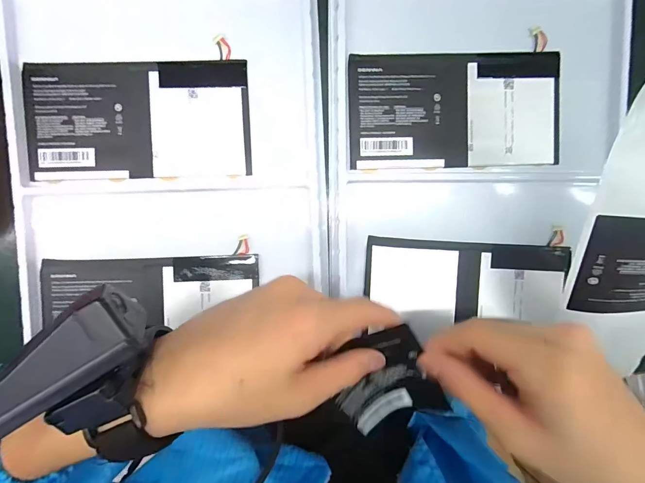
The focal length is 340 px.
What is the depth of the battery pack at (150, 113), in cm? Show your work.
Edges: (25, 124), (250, 118)
Physical span ≈ 18.1 cm
Apparent span = √((250 - 25)² + (124 - 118)²) = 225 px
Distance from the camera = focal length · physical span / apparent span = 340 · 18.1 / 225 = 27.4 cm
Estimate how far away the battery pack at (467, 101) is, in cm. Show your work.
Edges: (347, 103), (559, 97)
Physical span ≈ 17.7 cm
Apparent span = √((559 - 347)² + (103 - 97)²) = 212 px
Distance from the camera = focal length · physical span / apparent span = 340 · 17.7 / 212 = 28.4 cm
